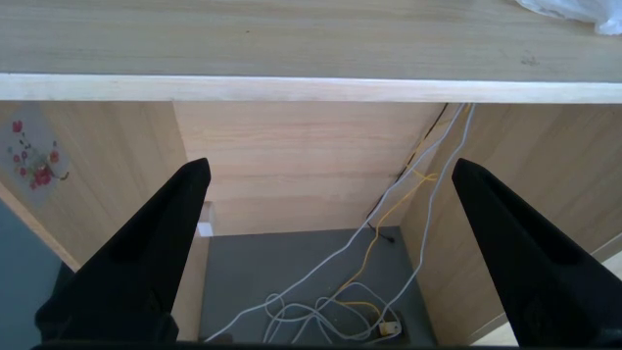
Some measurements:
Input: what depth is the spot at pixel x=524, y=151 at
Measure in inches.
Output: 27.1 in.
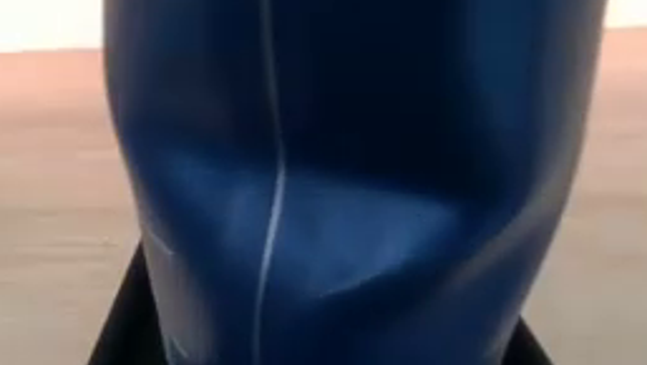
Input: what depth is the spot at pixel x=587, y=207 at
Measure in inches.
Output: 18.0 in.
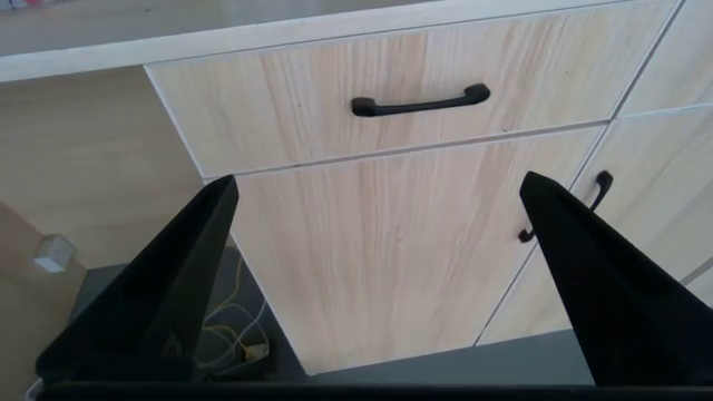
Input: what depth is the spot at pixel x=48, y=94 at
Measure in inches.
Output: 31.5 in.
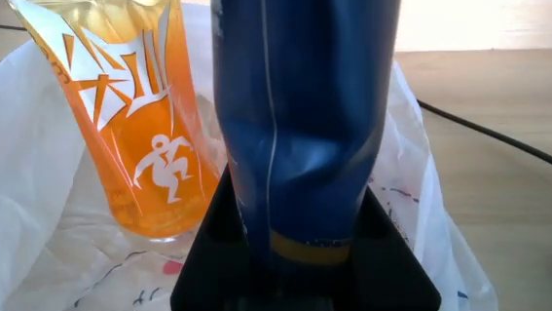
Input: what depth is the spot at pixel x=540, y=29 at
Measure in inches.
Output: 15.8 in.
